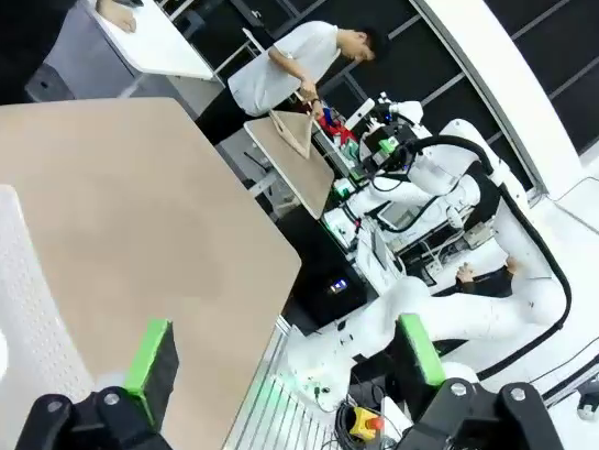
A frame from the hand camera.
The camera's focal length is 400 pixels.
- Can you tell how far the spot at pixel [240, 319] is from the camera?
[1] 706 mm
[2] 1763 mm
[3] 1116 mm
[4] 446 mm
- 1
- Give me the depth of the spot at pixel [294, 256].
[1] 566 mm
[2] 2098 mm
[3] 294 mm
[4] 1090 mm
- 4
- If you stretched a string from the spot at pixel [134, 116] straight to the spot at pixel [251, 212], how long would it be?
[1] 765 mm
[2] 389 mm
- 2
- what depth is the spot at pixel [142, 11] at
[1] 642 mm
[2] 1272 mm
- 2
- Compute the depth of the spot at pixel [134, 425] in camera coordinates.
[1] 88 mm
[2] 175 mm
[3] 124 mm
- 1
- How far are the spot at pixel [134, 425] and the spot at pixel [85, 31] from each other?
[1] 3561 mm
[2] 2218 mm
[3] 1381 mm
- 1
